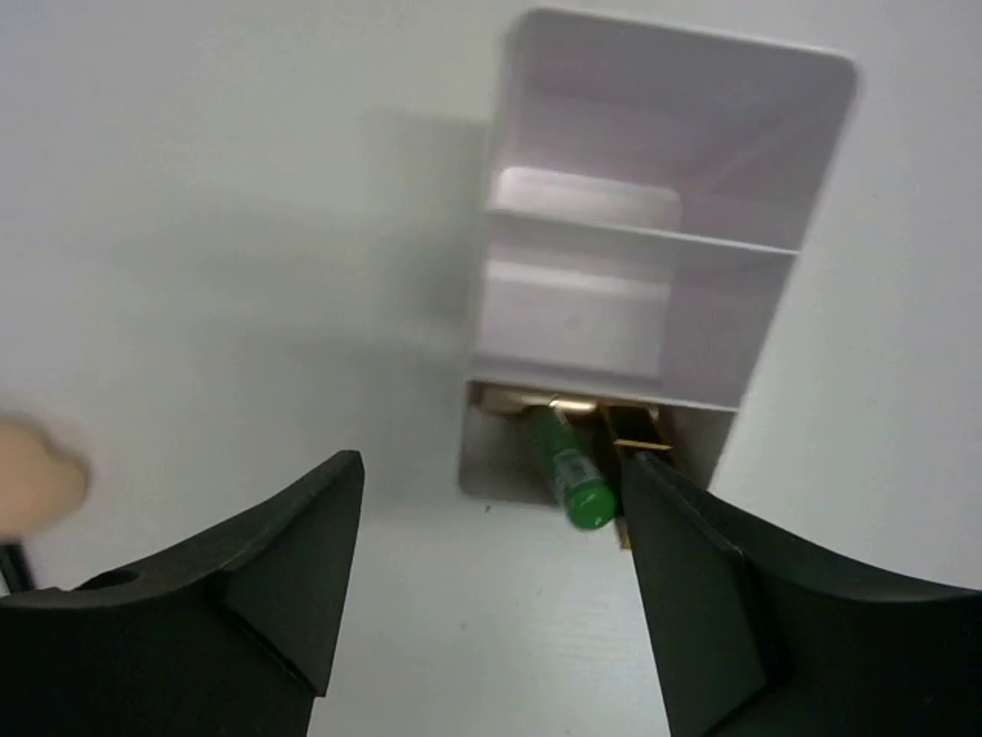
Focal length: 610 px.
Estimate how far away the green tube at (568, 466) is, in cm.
19.9
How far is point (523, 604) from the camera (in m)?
0.298
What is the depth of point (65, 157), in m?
0.271
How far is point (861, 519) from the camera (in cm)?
30.3
